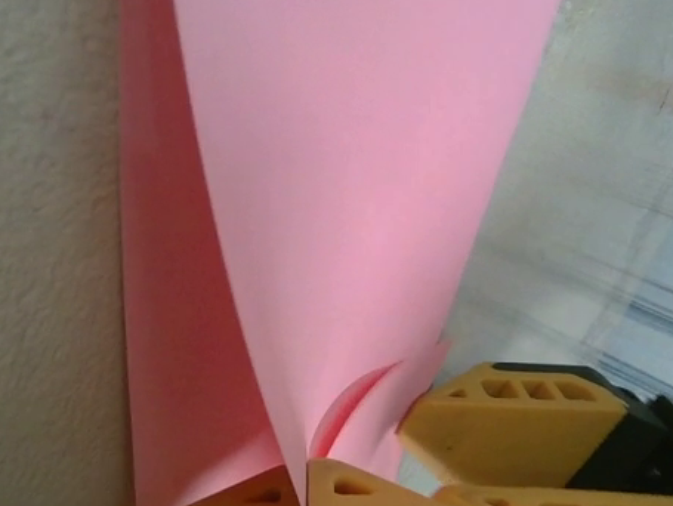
Prompt: What depth does the camera see the surface at (27, 449) at?
Response: about 6.3 cm

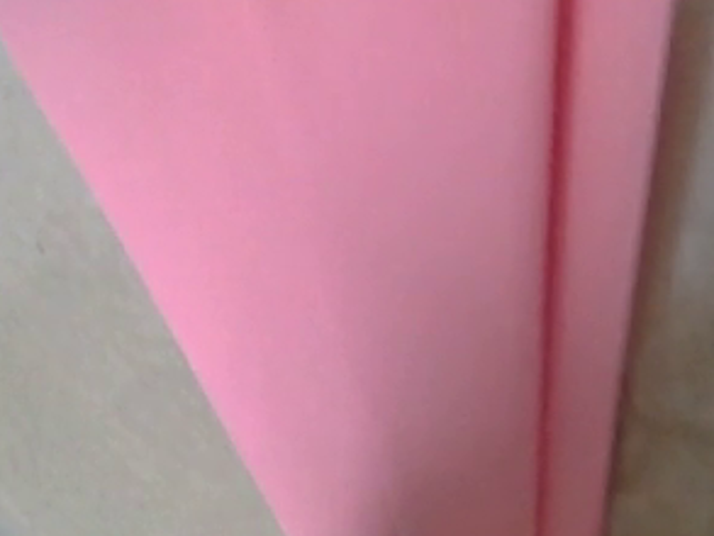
Prompt: What depth does the camera see the surface at (410, 249) at?
Response: about 8.1 cm

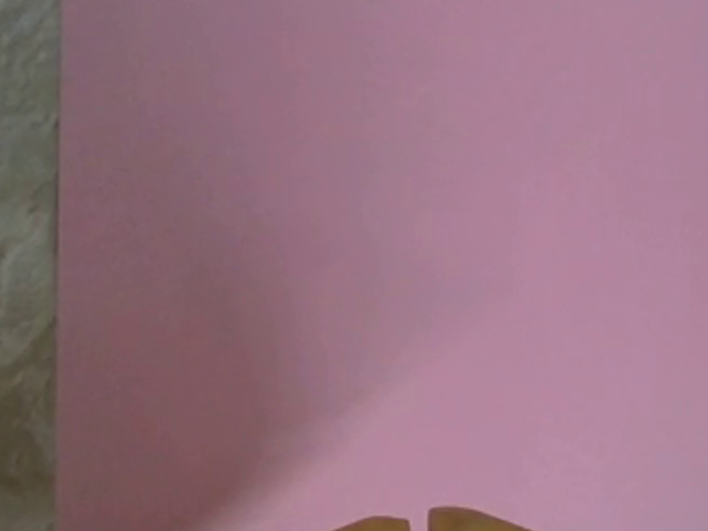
Prompt: What depth does the camera see the surface at (605, 89) at?
Response: about 12.3 cm

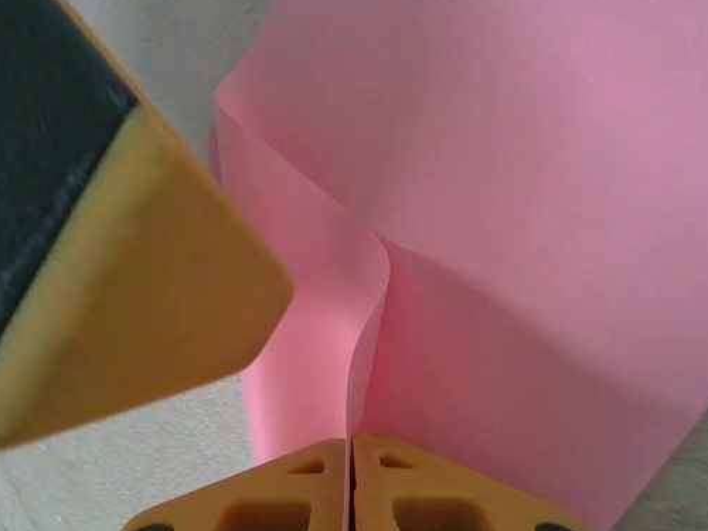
Prompt: What depth does the camera see the surface at (179, 465) at?
Response: about 11.8 cm

